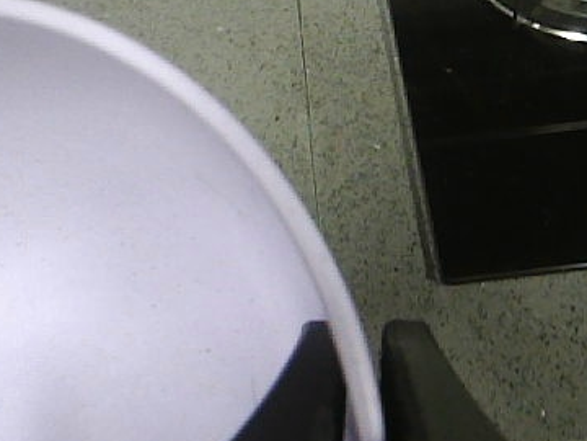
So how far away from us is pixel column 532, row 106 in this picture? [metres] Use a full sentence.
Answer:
Along the camera's viewing axis, pixel column 532, row 106 is 0.466 m out.
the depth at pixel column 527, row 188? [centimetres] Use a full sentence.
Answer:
In camera coordinates, pixel column 527, row 188 has a depth of 43.3 cm.
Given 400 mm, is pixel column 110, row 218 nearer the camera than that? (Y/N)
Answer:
Y.
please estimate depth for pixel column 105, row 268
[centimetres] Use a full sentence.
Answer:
Measured from the camera, pixel column 105, row 268 is 17.2 cm away.
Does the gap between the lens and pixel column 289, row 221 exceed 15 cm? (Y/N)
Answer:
N.
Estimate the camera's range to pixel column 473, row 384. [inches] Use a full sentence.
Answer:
The distance from the camera to pixel column 473, row 384 is 15.0 in.
